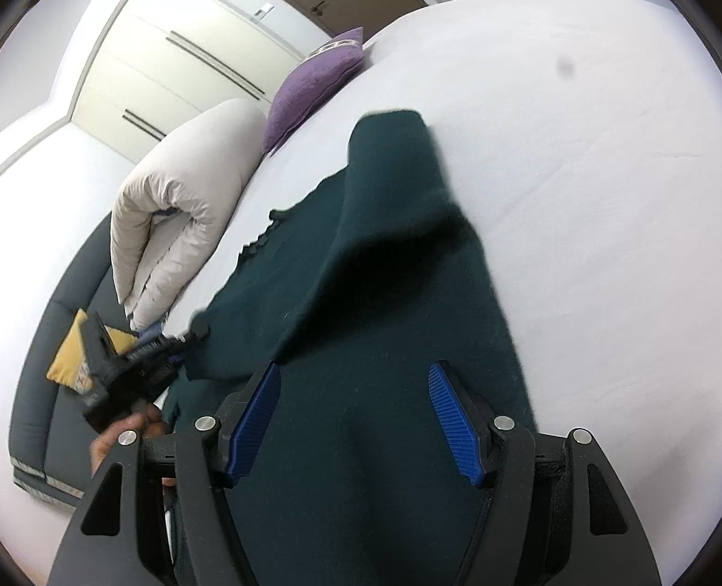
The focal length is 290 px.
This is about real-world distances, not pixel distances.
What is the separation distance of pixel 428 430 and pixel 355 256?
0.101 metres

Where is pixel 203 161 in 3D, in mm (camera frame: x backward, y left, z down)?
(-633, 426, -360)

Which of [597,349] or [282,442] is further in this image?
[282,442]

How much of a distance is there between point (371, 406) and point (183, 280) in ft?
2.860

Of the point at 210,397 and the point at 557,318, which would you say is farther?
the point at 210,397

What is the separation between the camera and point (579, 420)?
73mm

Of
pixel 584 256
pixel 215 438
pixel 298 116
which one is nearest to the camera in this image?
pixel 215 438

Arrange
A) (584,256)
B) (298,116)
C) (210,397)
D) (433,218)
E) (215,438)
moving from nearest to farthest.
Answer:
(215,438) → (584,256) → (433,218) → (210,397) → (298,116)

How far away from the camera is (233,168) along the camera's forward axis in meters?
0.734

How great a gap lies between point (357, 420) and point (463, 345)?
0.068 meters

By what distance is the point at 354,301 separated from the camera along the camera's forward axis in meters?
0.180

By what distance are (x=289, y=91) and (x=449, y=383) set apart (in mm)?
847

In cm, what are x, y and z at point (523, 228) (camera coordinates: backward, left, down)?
(-12.7, -8.3, -3.3)

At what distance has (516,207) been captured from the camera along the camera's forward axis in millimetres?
135

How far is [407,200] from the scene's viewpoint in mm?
167

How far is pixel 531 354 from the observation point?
10.0 cm

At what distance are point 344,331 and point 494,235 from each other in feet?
0.345

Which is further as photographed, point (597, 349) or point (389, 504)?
point (389, 504)

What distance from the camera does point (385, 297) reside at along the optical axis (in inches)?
6.63

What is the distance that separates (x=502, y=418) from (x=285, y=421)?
15.2 centimetres

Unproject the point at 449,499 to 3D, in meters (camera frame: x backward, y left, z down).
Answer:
(-0.090, -0.036, 0.084)

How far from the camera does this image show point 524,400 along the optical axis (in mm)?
94

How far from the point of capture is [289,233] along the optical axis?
327 millimetres
